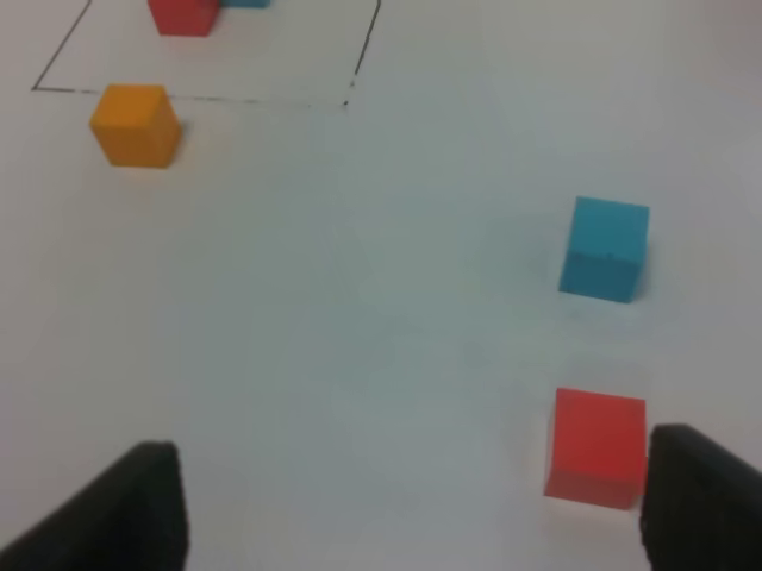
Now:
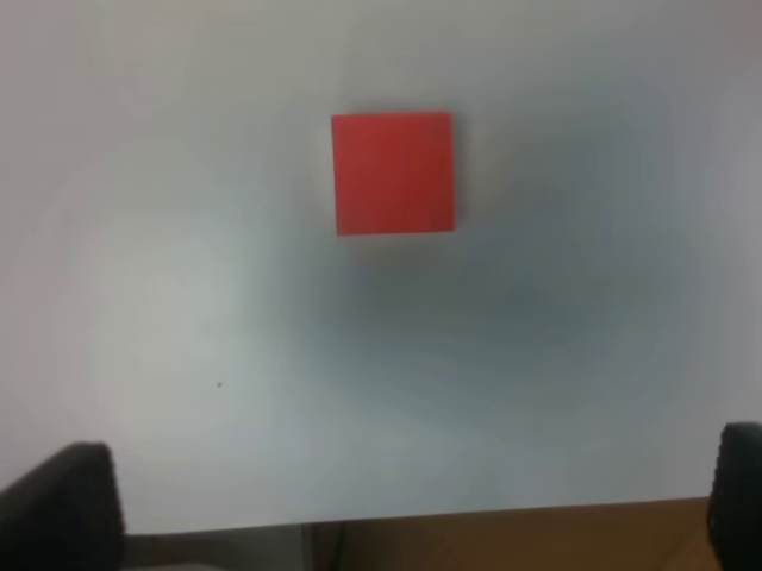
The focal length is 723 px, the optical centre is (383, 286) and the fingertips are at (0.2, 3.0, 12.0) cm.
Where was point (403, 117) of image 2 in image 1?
[609, 396]
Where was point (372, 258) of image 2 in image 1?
[566, 526]
